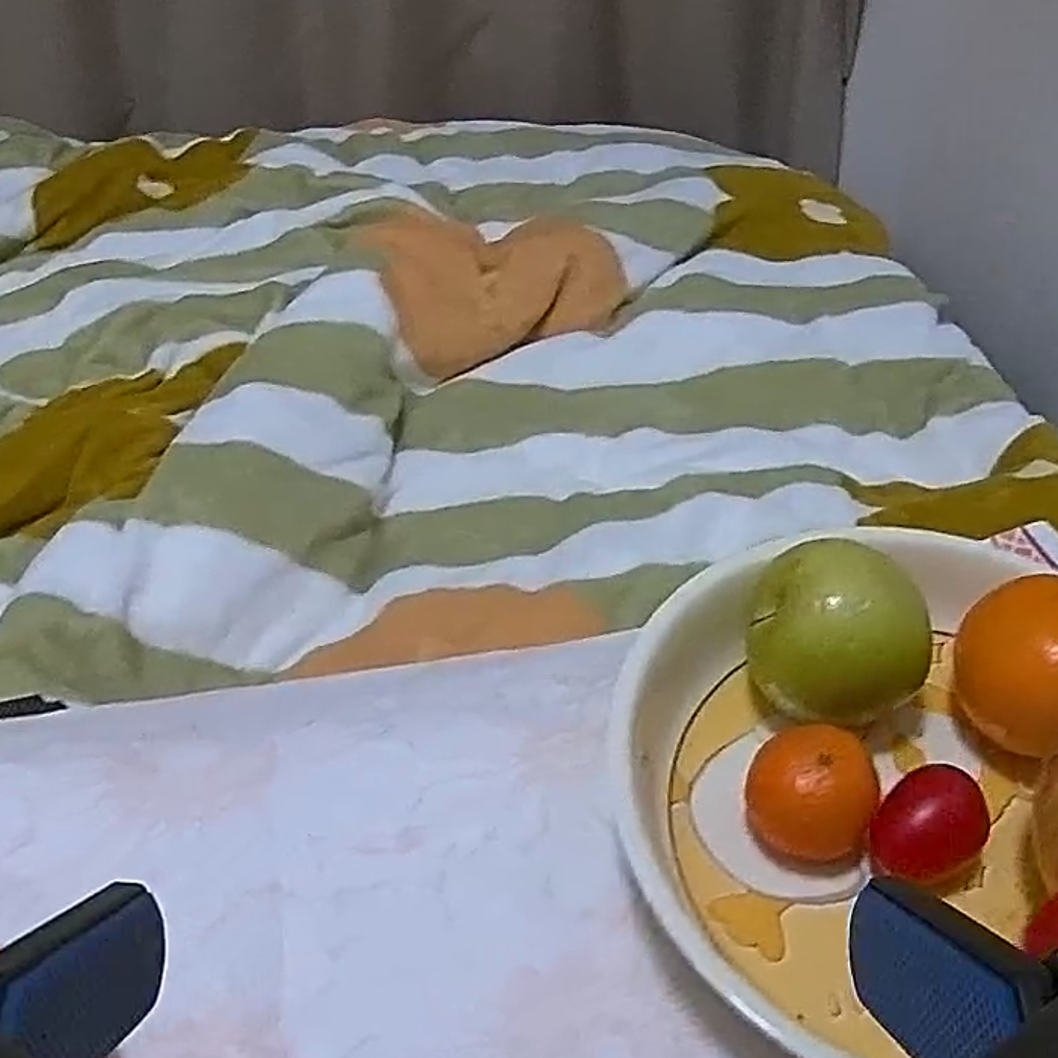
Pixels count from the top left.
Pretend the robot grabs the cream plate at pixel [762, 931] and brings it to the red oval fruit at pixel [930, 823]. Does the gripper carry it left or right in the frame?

Right.

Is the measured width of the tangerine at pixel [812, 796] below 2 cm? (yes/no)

No.

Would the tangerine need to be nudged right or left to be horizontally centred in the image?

Left.

